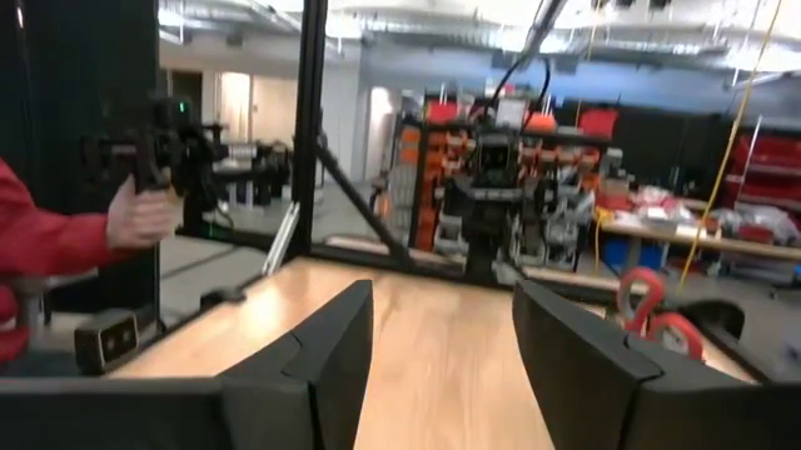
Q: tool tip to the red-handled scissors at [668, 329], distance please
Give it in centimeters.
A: 30.9 centimeters
